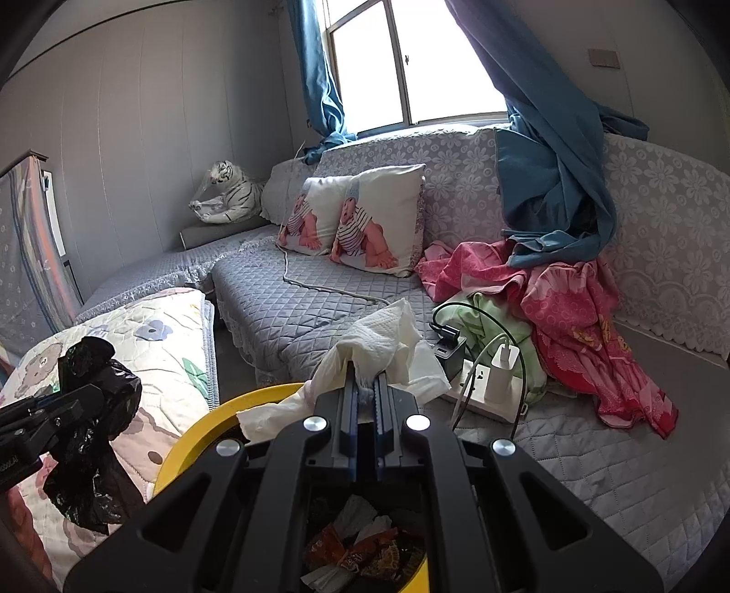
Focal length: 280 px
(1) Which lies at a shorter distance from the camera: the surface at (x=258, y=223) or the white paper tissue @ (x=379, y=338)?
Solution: The nearer one is the white paper tissue @ (x=379, y=338).
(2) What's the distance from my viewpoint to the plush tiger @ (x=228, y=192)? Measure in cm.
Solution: It's 190.4cm away.
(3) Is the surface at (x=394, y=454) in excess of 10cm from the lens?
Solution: Nope
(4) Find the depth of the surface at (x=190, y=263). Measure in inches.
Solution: About 53.3in.
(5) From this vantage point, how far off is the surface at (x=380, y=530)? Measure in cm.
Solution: Approximately 25.3cm.
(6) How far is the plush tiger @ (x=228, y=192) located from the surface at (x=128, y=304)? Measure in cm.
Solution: 166.6cm
